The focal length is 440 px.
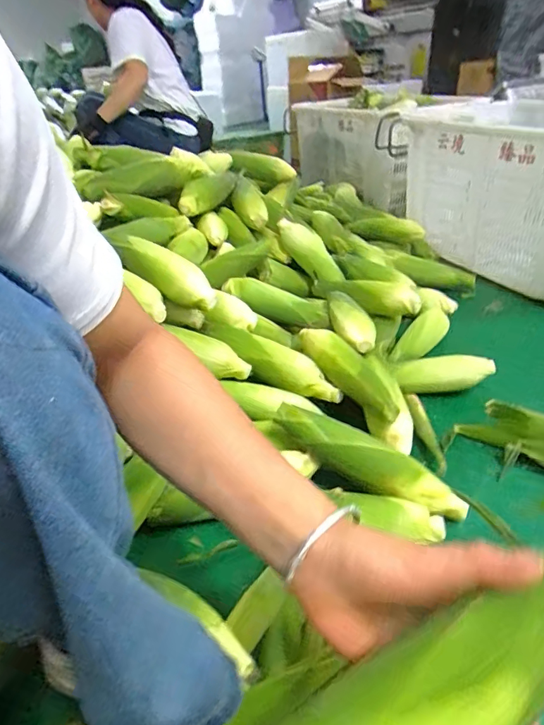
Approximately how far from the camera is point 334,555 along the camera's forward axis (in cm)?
25.1

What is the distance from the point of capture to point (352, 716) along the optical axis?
0.213 meters

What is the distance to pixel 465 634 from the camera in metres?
0.207

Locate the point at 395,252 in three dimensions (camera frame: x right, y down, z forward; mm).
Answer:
(340, -303, 1225)

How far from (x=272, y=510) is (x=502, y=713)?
5.63 inches

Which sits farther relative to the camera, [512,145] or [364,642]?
[512,145]

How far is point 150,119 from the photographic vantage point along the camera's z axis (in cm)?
180.5

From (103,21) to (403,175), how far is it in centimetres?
137.1

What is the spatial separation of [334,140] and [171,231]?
1.078 metres

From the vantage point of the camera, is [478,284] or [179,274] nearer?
[179,274]

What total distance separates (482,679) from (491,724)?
0.017 meters

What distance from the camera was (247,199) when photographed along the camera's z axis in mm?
1033

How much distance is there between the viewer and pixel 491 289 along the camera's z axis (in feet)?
3.582

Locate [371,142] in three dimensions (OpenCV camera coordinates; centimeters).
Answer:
(32.7, -72.4, 145.8)

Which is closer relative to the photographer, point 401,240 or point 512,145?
point 512,145

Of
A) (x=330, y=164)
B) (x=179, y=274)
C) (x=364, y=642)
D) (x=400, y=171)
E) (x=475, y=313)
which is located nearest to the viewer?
(x=364, y=642)

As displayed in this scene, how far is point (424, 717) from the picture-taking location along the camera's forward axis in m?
0.200

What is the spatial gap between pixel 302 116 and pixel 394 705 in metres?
1.916

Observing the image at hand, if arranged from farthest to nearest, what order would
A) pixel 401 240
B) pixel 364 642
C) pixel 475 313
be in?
pixel 401 240 → pixel 475 313 → pixel 364 642

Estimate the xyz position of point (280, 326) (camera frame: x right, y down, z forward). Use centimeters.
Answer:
(1.7, -6.9, 85.8)

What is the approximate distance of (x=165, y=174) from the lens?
955mm

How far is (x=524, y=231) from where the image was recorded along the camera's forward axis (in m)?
1.126

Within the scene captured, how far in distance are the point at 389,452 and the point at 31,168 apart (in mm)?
509
